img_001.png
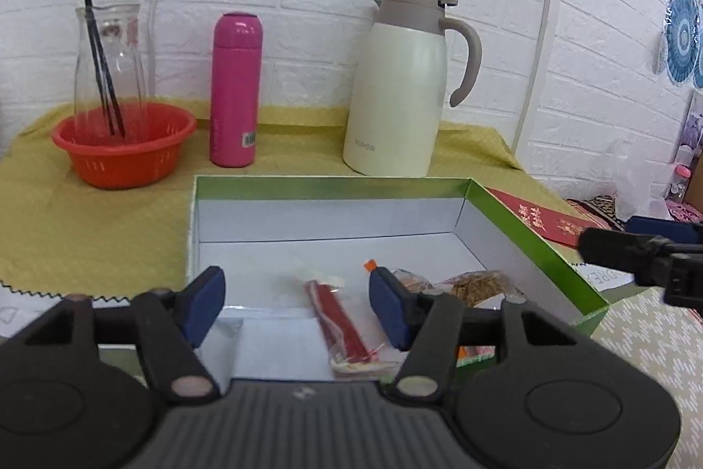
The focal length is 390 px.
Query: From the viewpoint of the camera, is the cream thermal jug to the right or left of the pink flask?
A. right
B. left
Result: A
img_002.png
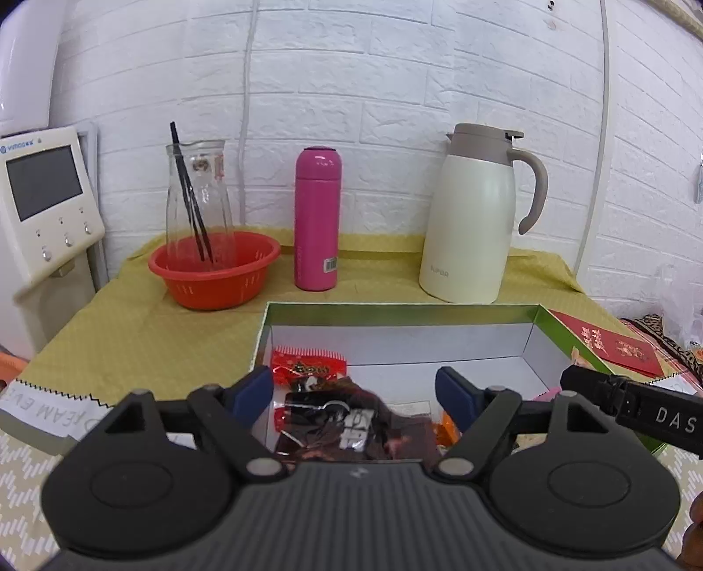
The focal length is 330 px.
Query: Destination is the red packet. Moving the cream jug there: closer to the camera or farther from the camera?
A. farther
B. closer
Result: B
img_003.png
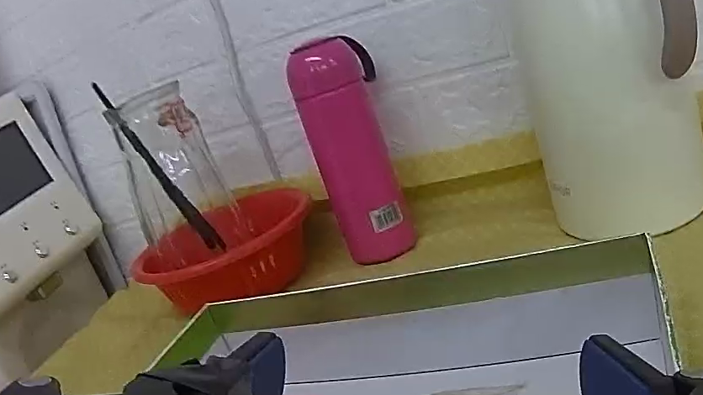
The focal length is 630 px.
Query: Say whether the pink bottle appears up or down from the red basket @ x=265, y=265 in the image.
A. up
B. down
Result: A
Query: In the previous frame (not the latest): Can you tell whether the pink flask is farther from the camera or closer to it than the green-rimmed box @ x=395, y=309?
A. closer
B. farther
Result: B
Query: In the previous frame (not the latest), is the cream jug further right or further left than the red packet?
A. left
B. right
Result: B
